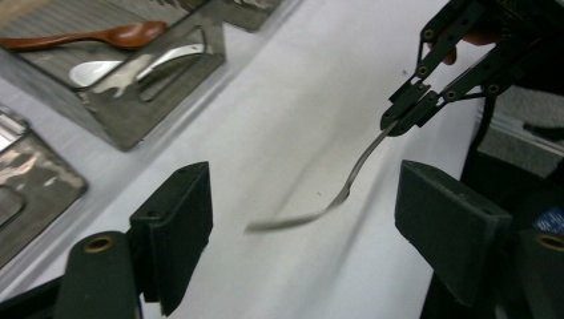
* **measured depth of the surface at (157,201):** 7.5 cm
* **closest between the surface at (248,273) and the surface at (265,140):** The surface at (248,273)
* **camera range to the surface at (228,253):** 21.2 cm
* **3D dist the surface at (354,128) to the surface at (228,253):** 16.3 cm
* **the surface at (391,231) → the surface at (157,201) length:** 19.9 cm
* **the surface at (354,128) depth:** 28.0 cm
